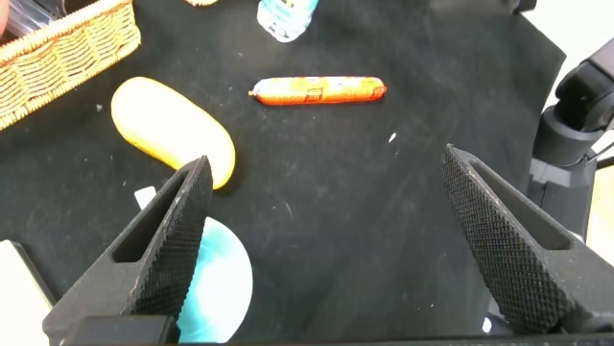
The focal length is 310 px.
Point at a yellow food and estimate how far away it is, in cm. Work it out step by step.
Location: (165, 125)
Edges: (113, 95), (234, 164)
Size in pixels = √((234 − 113)² + (164 − 95)²) = 139 px
Actual size ≈ 11.2 cm
Distance = focal length × actual size / size in pixels = 310 × 11.2 / 139 = 25.0 cm
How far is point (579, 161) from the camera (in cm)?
50.7
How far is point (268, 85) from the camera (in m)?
0.327
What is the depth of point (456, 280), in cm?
33.8
